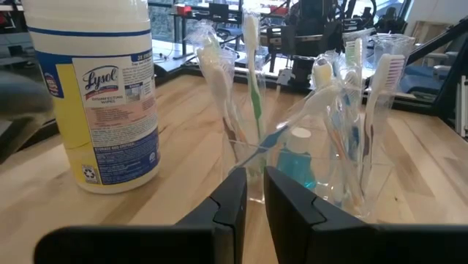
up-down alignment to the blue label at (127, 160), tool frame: Down by 66 millimetres
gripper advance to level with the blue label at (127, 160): 147 millimetres
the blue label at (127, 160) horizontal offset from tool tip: Left by 135 millimetres
